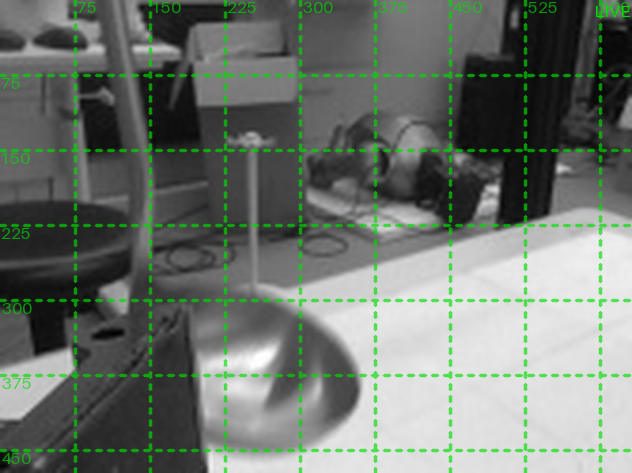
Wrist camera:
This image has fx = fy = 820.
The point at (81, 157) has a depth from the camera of 6.8 feet.
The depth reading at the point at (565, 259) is 2.3 feet.
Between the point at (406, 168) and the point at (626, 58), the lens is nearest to the point at (406, 168).
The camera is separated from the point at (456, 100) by 11.9 feet.
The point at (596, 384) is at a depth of 1.6 feet.
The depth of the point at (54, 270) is 4.0 feet.
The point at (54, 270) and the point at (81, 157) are 3.0 feet apart.
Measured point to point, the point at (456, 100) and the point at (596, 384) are 10.7 feet apart.
